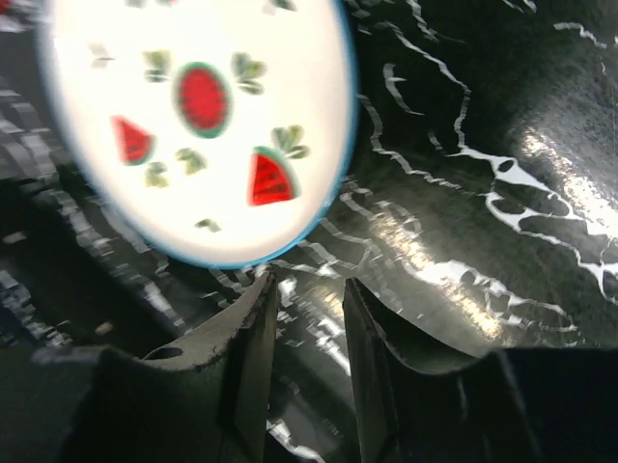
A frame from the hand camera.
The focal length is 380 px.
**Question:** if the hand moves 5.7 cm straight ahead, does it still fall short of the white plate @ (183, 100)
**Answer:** yes

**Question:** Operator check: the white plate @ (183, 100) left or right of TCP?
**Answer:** left

